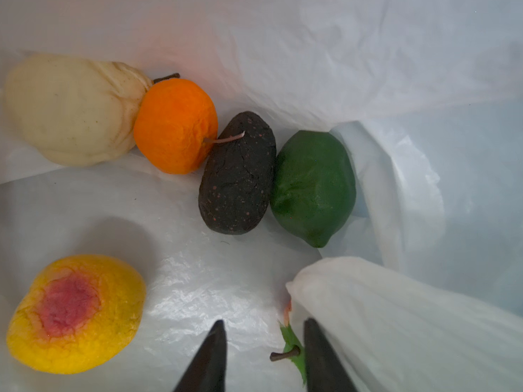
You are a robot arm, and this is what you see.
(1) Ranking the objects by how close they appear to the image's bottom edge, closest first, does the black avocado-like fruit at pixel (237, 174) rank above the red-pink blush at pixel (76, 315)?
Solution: No.
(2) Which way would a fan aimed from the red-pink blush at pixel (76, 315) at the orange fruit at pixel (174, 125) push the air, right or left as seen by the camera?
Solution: Right.
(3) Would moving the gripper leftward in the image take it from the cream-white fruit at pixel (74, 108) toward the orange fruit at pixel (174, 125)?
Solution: No.
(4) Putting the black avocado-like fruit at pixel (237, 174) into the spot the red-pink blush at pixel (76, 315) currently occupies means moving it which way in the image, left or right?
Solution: Left.
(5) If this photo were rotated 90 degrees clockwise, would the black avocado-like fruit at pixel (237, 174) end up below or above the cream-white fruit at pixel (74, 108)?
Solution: Below.
